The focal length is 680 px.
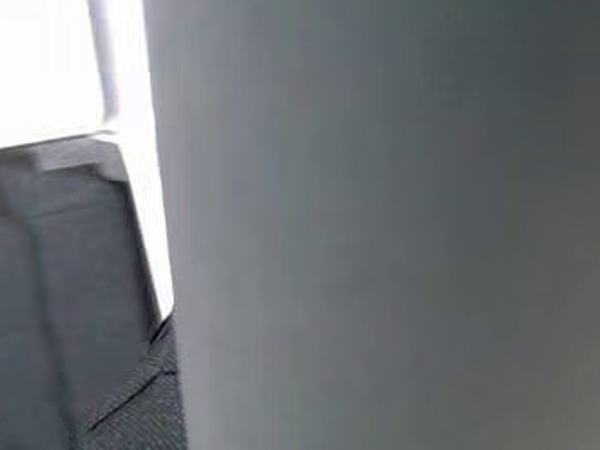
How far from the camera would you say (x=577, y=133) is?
43 millimetres

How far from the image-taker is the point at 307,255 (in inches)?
2.00

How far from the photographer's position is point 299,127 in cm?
4.7

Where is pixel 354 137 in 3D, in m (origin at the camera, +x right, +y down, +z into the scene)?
(0.004, -0.006, 0.046)

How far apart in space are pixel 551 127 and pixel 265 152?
0.019m

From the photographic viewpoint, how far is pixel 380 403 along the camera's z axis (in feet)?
0.178

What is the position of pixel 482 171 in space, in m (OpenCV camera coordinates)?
(0.012, -0.004, 0.045)

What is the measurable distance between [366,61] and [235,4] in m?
0.010

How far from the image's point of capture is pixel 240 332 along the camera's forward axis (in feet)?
0.187

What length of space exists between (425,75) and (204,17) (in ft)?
0.054

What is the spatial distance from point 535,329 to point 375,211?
14 mm

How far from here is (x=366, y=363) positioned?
0.053m

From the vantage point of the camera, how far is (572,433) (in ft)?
0.175

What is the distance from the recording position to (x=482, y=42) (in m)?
0.041

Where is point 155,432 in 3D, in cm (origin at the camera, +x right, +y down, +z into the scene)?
(-1.4, 2.1, 6.9)

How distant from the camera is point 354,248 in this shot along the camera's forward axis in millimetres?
49

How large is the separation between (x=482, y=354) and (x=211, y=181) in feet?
0.079
